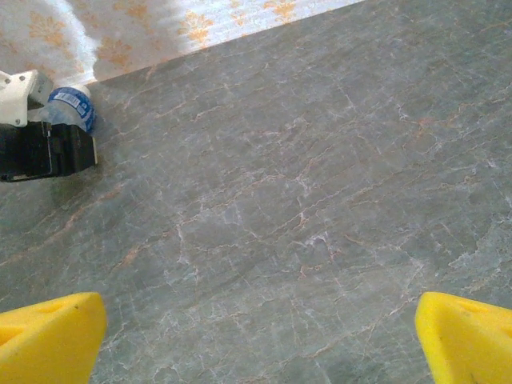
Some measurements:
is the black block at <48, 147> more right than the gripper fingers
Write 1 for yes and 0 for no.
0

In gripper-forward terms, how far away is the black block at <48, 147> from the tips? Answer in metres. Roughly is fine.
That'd be 0.26 metres.

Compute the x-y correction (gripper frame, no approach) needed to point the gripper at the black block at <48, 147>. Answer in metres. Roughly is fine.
Move 0.24 metres left and 0.04 metres down.

